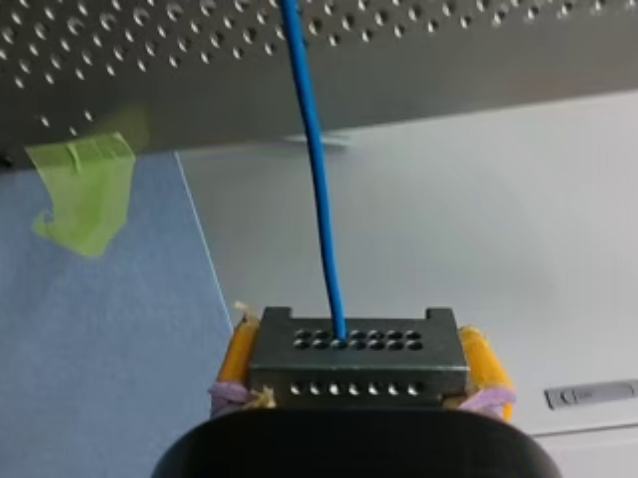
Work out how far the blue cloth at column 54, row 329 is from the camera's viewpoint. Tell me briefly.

The blue cloth at column 54, row 329 has a depth from the camera of 58.7 centimeters.

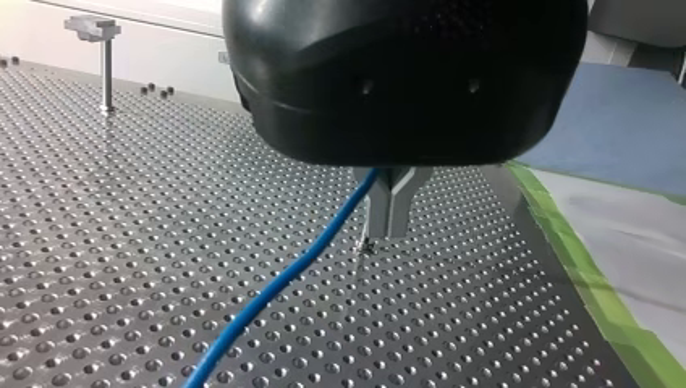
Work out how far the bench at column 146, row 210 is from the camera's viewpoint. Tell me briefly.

The bench at column 146, row 210 has a depth from the camera of 42.8 centimeters.

